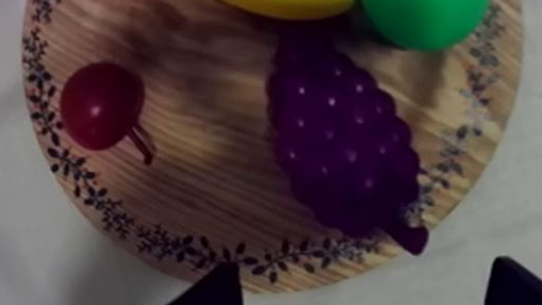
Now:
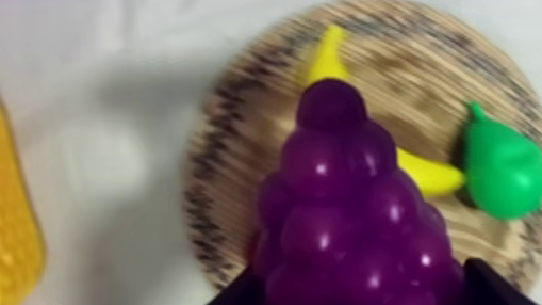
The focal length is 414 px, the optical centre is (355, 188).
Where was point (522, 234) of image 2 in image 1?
[463, 88]
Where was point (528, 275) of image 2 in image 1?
[473, 154]
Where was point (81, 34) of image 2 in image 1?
out of view
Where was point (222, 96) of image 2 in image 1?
out of view
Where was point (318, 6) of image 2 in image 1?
out of view
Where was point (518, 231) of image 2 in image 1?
[456, 85]
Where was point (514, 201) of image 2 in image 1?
[425, 8]
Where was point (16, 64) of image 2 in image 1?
out of view
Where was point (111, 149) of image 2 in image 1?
out of view
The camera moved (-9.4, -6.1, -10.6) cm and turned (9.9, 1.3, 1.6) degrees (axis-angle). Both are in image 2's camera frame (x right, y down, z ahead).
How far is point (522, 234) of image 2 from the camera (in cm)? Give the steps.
In image 1: (463, 88)
Lens distortion: too large to triangulate
Depth ≈ 35.3 cm
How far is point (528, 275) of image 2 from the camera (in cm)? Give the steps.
In image 1: (473, 154)
Lens distortion: too large to triangulate
Depth ≈ 35.5 cm
